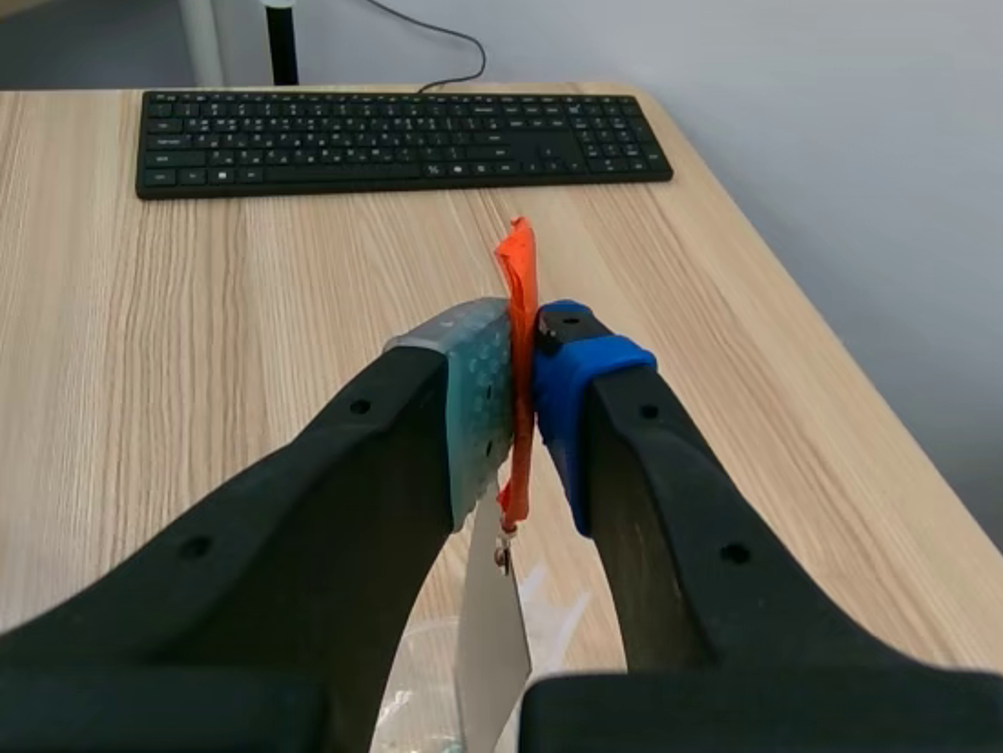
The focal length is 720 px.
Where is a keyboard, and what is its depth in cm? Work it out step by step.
Pixel: (237, 143)
Edges: (139, 145), (659, 145)
Size in pixels = 659 − 139 = 520 px
Actual size ≈ 40.6 cm
Distance = focal length × actual size ÷ size in pixels = 720 × 40.6 ÷ 520 = 56.2 cm
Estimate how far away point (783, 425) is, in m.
0.467
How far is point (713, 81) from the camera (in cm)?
69.9
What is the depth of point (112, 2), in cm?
78.9
